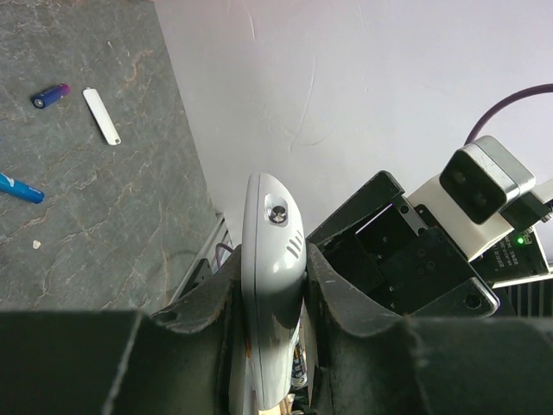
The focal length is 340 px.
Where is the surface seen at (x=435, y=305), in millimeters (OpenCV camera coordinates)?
(94, 60, 206)

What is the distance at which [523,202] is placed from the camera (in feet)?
0.632

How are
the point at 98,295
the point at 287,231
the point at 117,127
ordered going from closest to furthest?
the point at 287,231 → the point at 98,295 → the point at 117,127

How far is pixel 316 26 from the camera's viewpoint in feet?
2.140

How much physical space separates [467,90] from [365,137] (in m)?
0.221

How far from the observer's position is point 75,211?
298mm

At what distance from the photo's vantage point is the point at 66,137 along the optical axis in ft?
1.002

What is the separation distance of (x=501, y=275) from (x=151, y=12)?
652 millimetres

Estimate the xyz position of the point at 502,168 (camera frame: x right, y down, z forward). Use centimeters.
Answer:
(12.7, -2.3, 19.3)

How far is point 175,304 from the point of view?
0.083 meters

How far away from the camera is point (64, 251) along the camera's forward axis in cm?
27.4

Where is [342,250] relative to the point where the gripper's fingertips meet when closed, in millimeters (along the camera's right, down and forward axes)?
(48, 12, 106)

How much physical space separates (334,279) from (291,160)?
0.648 metres

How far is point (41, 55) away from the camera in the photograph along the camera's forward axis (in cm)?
29.3

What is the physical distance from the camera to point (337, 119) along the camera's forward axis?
0.712 metres

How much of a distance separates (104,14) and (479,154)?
457 millimetres

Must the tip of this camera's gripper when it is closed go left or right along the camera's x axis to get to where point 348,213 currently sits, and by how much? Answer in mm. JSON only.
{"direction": "right", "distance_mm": 49}

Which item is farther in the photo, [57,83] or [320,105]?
[320,105]

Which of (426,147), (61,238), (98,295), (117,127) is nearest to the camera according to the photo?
(61,238)

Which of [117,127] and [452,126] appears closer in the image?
[117,127]

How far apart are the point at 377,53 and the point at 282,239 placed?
0.676 metres

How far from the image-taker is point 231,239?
0.812 metres

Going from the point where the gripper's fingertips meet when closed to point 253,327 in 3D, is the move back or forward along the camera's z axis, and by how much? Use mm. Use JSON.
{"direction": "back", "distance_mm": 49}

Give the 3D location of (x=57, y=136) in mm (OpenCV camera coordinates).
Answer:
(-196, -63, 293)

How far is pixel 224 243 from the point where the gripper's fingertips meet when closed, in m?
0.606

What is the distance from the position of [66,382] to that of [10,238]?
260mm

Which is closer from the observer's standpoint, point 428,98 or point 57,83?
point 57,83
